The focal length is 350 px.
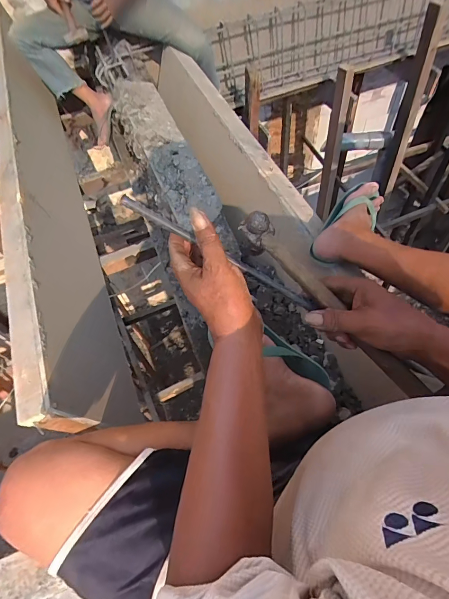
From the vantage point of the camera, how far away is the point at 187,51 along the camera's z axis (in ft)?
3.65

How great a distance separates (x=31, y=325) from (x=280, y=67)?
5.047 feet

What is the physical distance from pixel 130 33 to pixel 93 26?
11.7cm

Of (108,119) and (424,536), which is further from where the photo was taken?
(108,119)

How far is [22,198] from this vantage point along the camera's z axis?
94.5 cm

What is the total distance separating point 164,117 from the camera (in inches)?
41.61

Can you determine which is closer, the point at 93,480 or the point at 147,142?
the point at 93,480

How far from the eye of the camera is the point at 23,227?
0.86 m

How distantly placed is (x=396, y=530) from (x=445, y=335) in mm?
264

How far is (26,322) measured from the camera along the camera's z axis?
0.74 metres

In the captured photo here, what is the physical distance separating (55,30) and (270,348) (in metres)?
1.25

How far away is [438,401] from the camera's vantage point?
1.170 feet

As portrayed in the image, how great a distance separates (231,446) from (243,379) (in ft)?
0.19

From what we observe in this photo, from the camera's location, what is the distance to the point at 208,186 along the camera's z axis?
3.096 ft

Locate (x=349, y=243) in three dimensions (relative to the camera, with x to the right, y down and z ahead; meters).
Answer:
(0.266, -0.119, 0.743)

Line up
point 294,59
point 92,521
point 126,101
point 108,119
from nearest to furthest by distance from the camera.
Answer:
1. point 92,521
2. point 126,101
3. point 108,119
4. point 294,59

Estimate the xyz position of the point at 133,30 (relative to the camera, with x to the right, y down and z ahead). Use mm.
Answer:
(-293, -870, 1132)

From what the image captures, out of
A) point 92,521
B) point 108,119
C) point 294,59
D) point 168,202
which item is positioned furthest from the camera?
point 294,59

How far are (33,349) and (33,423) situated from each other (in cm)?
14.3

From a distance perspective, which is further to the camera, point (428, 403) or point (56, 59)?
point (56, 59)

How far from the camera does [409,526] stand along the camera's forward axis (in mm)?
185

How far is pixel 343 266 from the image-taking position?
0.76 metres

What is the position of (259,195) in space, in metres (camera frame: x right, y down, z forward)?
(0.103, -0.304, 1.024)
